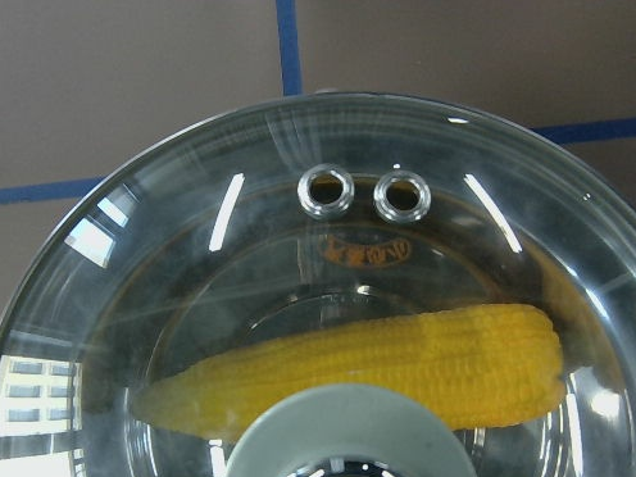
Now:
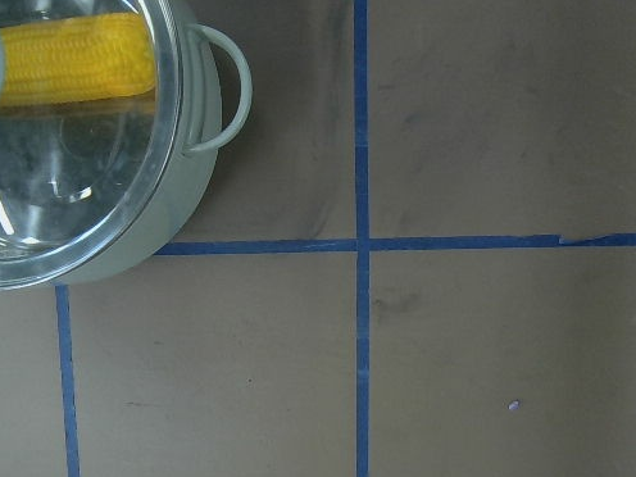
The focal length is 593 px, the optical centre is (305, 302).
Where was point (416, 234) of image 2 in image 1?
out of view
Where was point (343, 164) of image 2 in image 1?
out of view
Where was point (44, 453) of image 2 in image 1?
out of view
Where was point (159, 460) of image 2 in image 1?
out of view
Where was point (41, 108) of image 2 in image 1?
hidden
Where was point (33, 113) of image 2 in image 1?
hidden
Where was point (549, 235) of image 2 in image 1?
out of view
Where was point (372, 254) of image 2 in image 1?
out of view
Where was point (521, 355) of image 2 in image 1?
out of view
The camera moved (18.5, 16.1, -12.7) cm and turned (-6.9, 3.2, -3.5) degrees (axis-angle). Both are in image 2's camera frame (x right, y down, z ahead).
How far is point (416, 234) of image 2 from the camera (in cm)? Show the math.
In image 1: out of view, so can't triangulate
Depth ~ 46.5 cm
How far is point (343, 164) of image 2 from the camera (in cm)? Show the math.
In image 1: out of view, so can't triangulate
Depth ~ 45.9 cm
